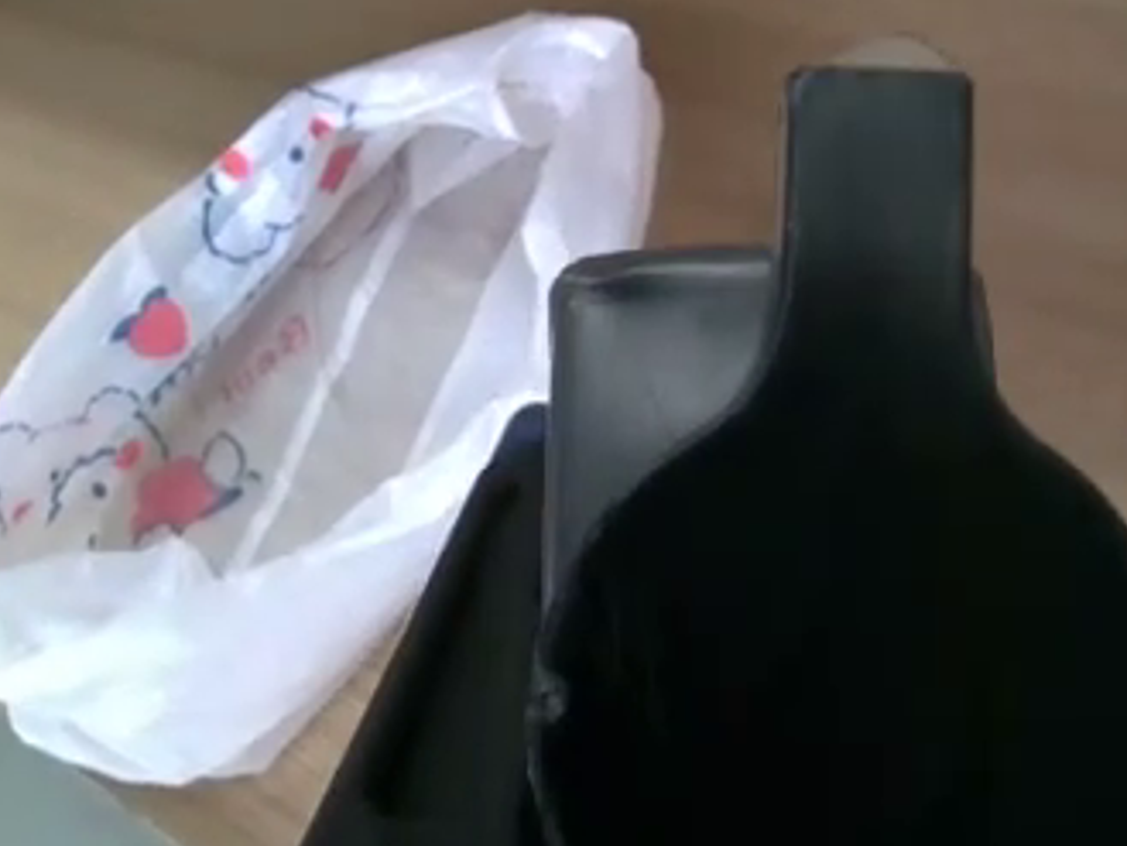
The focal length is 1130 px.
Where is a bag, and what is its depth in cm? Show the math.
Pixel: (162, 549)
Opposite edges: (21, 737), (569, 17)
Size in pixels = sqrt((569 - 21)**2 + (737 - 17)**2) = 905 px
Physical size ~ 33.8 cm
Distance = focal length * physical size / size in pixels = 1130 * 33.8 / 905 = 42.2 cm
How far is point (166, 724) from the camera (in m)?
0.401
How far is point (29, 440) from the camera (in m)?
0.449
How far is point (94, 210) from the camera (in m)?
0.576
